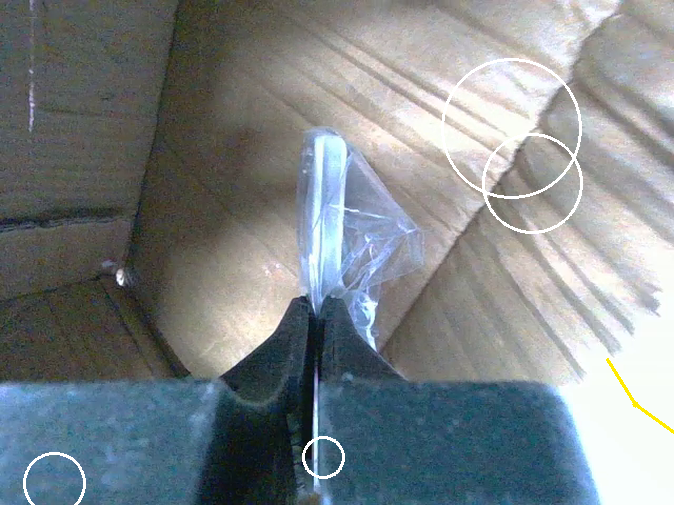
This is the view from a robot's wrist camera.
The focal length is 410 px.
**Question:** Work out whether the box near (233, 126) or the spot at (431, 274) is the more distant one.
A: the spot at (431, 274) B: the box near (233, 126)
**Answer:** B

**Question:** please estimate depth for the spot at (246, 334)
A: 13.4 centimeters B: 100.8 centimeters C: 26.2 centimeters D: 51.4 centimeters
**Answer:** C

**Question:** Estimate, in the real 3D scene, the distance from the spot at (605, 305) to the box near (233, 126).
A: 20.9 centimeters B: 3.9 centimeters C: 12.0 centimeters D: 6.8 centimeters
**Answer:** A

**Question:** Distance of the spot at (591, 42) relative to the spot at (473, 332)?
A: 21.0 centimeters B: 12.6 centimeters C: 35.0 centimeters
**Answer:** B

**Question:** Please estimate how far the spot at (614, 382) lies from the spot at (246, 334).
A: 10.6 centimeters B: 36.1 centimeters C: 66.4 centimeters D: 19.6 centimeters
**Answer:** D

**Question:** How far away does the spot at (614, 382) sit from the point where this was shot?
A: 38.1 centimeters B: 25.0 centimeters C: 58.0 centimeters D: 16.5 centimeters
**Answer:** D

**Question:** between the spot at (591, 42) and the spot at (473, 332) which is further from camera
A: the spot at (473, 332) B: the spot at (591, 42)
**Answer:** A

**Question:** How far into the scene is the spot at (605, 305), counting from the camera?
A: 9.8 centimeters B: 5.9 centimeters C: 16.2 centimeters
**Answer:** C

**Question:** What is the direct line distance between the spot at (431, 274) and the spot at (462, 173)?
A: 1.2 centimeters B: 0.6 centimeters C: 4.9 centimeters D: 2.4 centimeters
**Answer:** C

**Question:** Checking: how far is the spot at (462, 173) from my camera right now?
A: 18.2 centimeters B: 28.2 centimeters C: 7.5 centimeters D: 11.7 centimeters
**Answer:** A

